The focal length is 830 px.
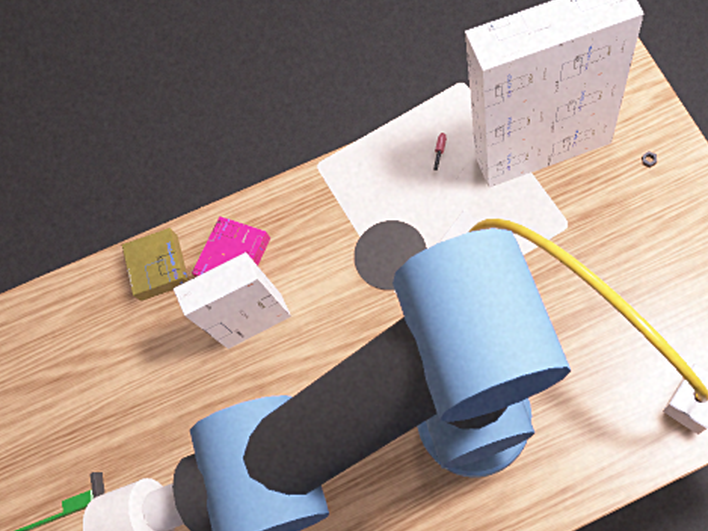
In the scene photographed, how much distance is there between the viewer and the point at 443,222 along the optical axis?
1156 mm

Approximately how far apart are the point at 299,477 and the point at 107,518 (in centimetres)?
22.3

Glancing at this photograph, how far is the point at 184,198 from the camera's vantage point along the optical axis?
79.08 inches

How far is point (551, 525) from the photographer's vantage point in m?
1.000

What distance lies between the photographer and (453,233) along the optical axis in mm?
1117

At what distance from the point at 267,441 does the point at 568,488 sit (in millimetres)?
431

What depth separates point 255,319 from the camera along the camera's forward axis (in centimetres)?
110.0

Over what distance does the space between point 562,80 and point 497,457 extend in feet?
1.509

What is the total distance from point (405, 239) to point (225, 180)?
946 mm

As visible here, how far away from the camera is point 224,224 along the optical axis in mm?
1182

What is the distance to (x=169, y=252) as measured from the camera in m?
1.180

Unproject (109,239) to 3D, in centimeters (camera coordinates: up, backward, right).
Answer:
(6.4, -200.5, -56.2)

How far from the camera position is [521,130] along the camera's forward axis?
1.031 m

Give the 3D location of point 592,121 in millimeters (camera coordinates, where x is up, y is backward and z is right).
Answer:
(192, -1069, 316)

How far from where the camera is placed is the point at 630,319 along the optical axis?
0.843 metres

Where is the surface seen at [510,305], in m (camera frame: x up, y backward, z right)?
(-0.030, -0.614, 0.118)
